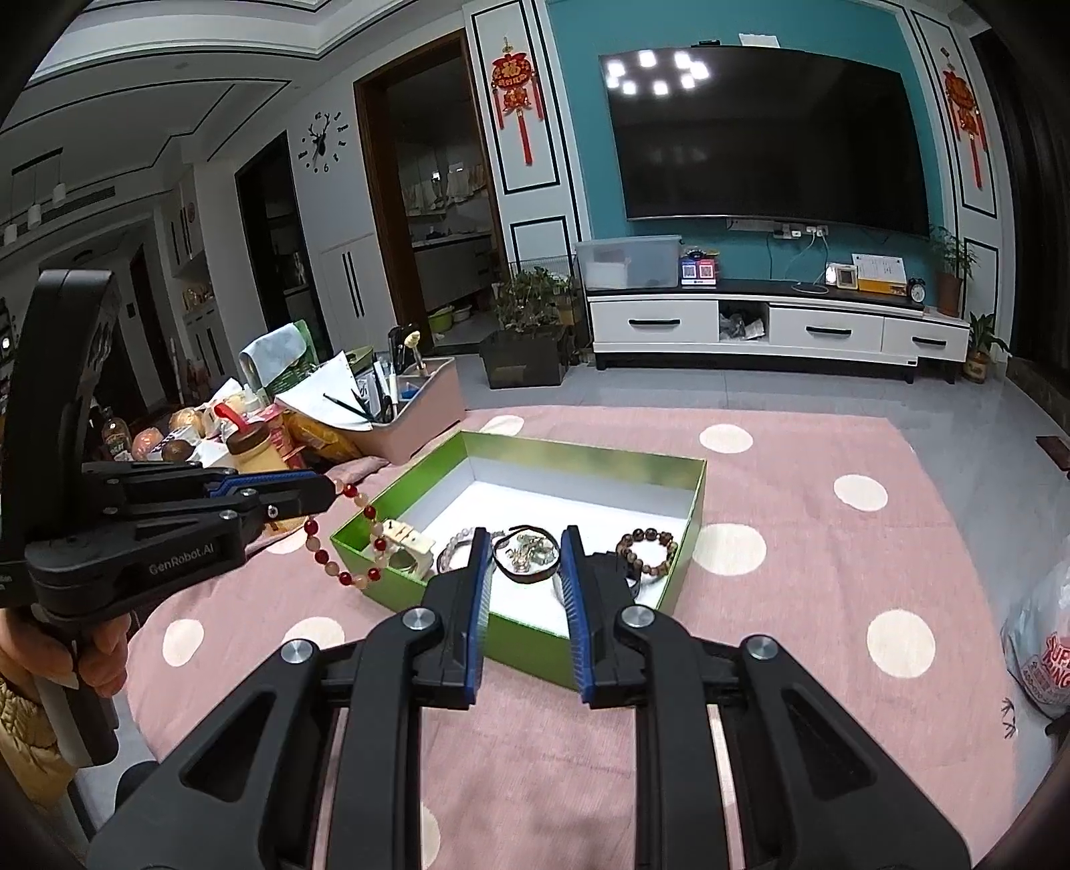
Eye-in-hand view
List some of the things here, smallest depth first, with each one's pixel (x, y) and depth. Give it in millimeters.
brown bead bracelet: [637, 568]; 314 mm
silver bracelet: [446, 555]; 382 mm
green box: [595, 488]; 415 mm
pink storage box: [439, 405]; 629 mm
white TV cabinet: [839, 325]; 1404 mm
clear plastic storage bin: [634, 262]; 1672 mm
green potted plant: [529, 348]; 1891 mm

